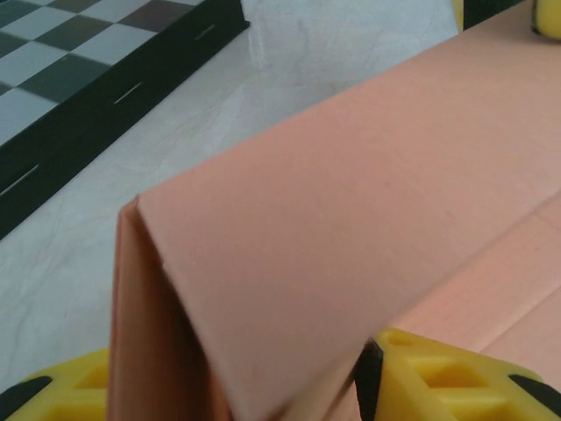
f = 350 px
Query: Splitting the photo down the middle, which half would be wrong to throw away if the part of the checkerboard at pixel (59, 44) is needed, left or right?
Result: left
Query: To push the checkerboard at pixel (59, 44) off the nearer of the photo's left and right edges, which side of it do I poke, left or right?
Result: right
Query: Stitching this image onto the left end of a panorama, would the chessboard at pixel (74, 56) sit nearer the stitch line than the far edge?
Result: no
